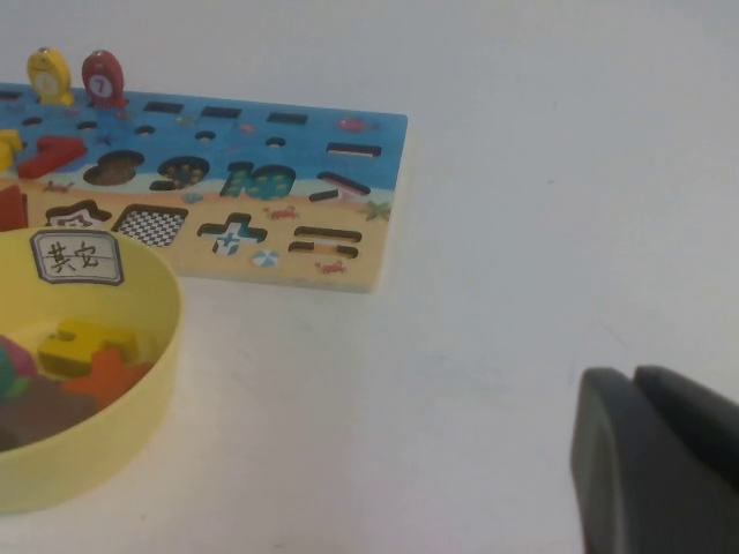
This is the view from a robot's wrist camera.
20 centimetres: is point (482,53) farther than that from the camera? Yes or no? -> Yes.
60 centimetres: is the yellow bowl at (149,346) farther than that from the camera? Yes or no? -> No.
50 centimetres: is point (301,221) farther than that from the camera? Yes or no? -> No.
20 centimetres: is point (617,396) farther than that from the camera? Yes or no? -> No.
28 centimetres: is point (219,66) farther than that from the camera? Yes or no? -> Yes.
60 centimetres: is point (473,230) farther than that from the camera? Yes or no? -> No.
